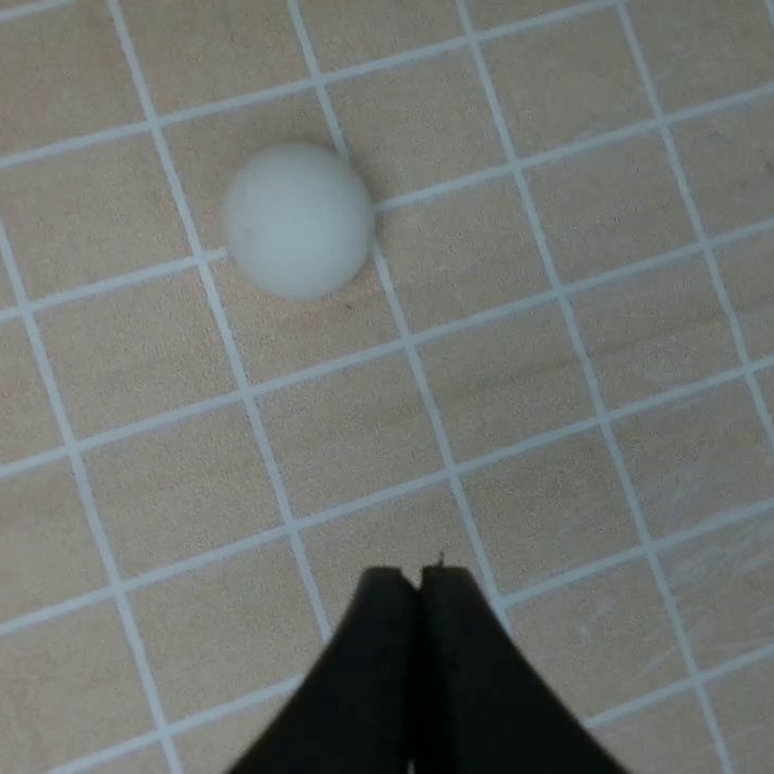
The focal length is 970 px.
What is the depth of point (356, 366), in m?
0.273
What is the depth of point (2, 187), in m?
0.262
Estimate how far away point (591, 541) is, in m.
0.279
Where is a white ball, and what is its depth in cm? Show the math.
Location: (297, 202)
Endpoints: (298, 144), (298, 300)
Size in the image = 300 − 144 = 156 px
Actual size ≈ 3.9 cm
Depth = focal length × actual size / size in the image = 970 × 3.9 / 156 = 24.2 cm
